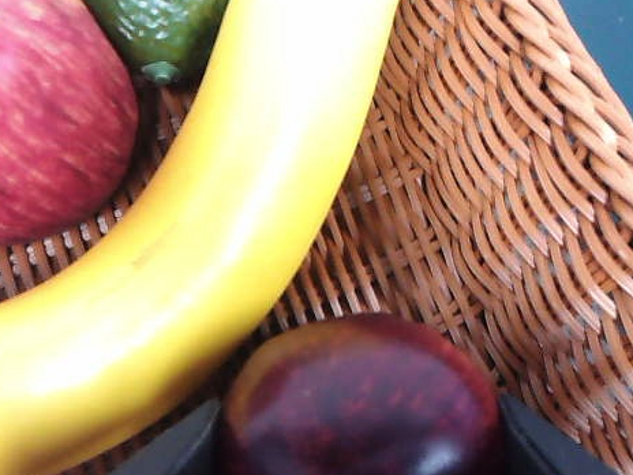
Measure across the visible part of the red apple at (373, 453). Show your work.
Real size ≈ 4.7 cm
Endpoints: (218, 453), (501, 453)
Apparent size = 501 - 218 = 283 px
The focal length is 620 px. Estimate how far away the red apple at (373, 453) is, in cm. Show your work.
Depth = focal length * real size / apparent size = 620 * 4.7 / 283 = 10.3 cm
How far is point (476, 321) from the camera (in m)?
0.177
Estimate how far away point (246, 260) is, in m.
0.139
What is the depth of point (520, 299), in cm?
16.3
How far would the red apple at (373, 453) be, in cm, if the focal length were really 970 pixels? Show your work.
Depth = focal length * real size / apparent size = 970 * 4.7 / 283 = 16.1 cm
